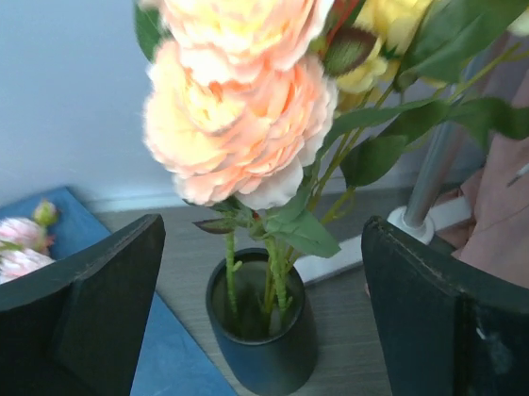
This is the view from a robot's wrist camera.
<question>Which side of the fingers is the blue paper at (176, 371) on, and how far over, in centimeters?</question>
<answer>Left 9.9 centimeters</answer>
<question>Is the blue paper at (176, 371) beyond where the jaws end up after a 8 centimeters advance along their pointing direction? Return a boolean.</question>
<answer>False</answer>
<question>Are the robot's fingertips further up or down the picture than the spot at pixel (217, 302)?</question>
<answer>Up</answer>
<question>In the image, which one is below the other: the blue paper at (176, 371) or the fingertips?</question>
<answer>The blue paper at (176, 371)</answer>
